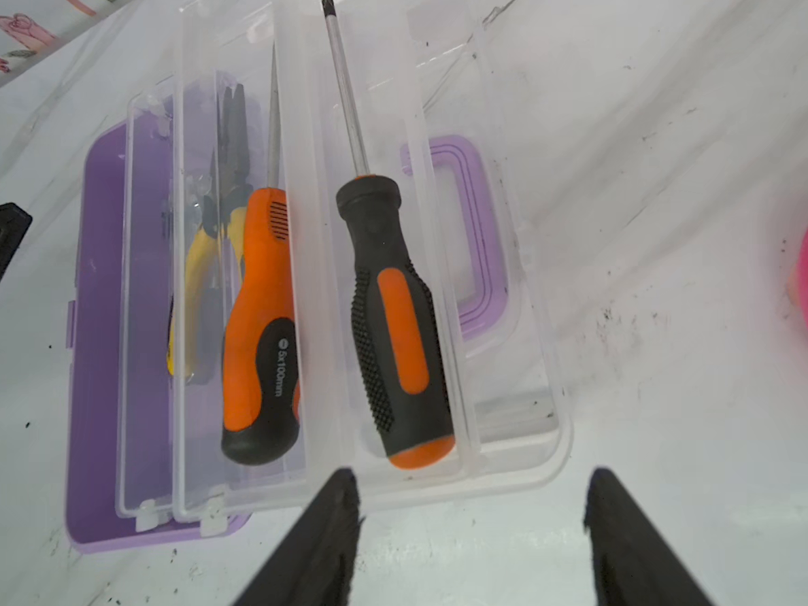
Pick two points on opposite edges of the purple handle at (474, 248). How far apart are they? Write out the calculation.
Real span ≈ 12.3 cm
Edges: (455, 135), (488, 328)
Span in the image = √((488 − 455)² + (328 − 135)²) = 196 px
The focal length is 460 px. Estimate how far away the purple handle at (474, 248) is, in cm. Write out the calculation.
Distance = focal length × real span / span in the image = 460 × 12.3 / 196 = 28.9 cm
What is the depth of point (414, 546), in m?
0.269
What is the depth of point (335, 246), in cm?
18.4
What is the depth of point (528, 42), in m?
0.307
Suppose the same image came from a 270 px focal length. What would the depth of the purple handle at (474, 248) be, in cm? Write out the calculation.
Distance = focal length × real span / span in the image = 270 × 12.3 / 196 = 16.9 cm
